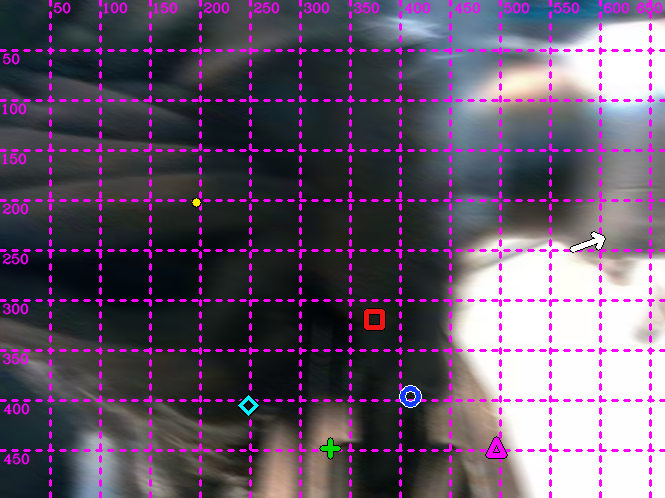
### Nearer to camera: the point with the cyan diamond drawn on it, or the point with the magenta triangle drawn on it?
the point with the magenta triangle drawn on it

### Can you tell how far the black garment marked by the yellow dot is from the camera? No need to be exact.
3 in

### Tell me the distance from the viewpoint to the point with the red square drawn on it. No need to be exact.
3 in

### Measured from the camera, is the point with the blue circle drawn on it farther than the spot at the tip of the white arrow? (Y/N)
N

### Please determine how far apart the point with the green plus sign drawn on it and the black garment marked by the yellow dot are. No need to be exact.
2 in

